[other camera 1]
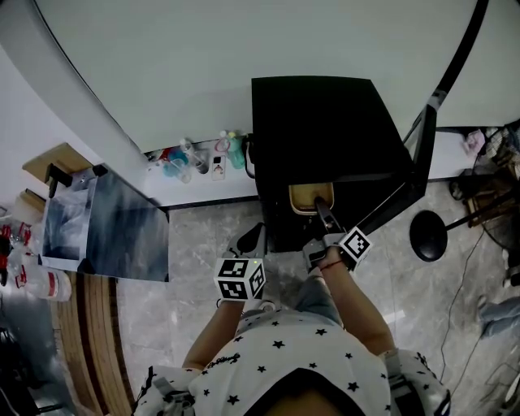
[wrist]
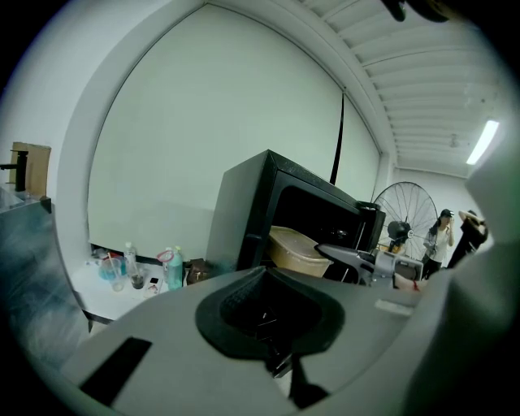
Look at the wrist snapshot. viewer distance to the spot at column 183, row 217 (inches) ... 23.1
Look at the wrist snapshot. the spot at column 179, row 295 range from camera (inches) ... 2.2
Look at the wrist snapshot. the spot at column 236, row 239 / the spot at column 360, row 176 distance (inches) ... 78.8
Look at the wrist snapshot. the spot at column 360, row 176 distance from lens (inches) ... 57.4
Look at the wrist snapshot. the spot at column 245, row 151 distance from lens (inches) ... 26.8
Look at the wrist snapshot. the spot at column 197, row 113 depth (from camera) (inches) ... 20.2
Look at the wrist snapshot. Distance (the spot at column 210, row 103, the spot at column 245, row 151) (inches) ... 13.6
